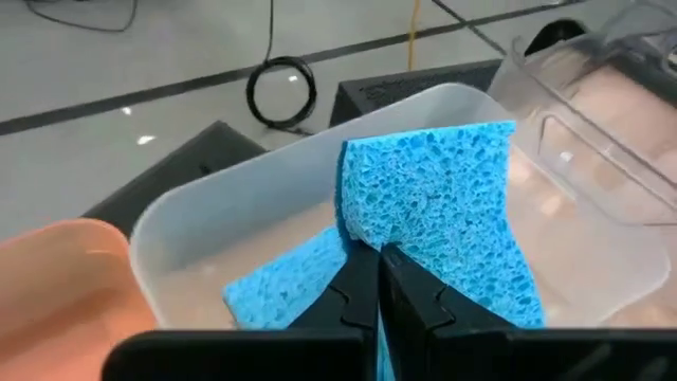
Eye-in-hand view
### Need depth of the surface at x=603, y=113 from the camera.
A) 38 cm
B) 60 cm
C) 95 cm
A

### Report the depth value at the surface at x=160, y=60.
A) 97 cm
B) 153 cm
B

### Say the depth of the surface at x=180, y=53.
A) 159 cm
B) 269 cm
A

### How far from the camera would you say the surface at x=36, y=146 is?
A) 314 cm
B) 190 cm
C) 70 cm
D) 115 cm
D

